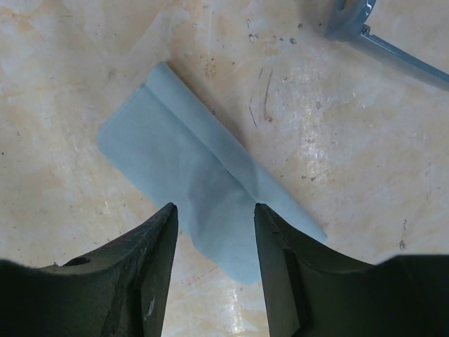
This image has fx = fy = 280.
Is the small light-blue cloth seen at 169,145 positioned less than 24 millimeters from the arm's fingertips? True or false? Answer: false
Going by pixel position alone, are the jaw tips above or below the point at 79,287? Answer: above
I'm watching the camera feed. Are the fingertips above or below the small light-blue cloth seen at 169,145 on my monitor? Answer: below
